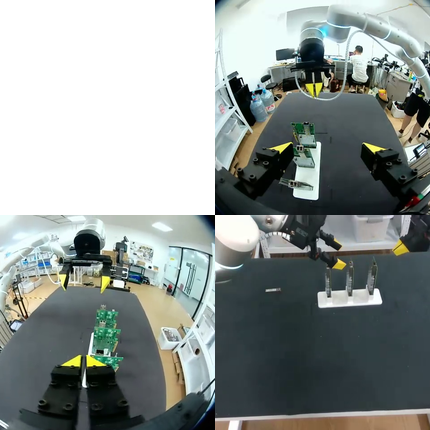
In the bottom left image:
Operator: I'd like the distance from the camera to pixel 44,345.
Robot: about 0.32 m
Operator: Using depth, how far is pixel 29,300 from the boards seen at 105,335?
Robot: about 2.63 m
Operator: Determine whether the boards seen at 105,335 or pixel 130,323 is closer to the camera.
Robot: the boards seen at 105,335
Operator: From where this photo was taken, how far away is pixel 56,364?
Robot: about 0.28 m
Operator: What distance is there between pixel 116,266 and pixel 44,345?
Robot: about 2.72 m
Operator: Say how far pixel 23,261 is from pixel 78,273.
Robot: about 2.25 m
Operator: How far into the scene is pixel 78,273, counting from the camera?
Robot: about 2.87 m
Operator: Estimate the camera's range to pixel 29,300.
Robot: about 1.90 m
